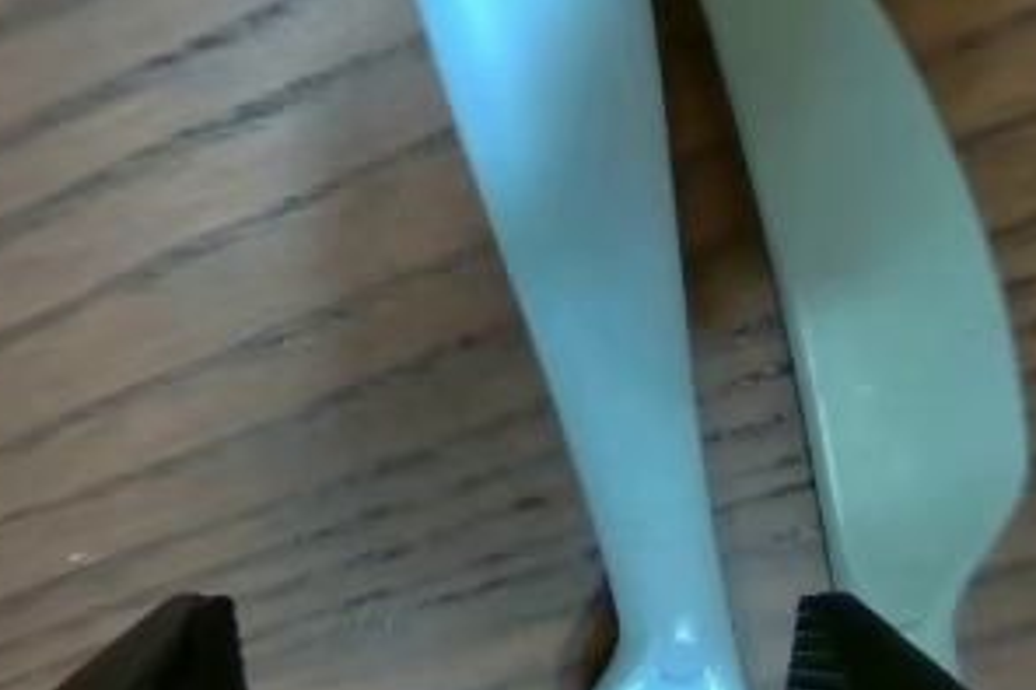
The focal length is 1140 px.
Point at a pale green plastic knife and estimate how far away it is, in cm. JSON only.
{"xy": [894, 299], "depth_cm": 11.4}
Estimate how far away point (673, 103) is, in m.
0.113
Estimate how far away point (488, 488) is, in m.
0.128
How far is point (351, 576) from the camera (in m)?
0.132
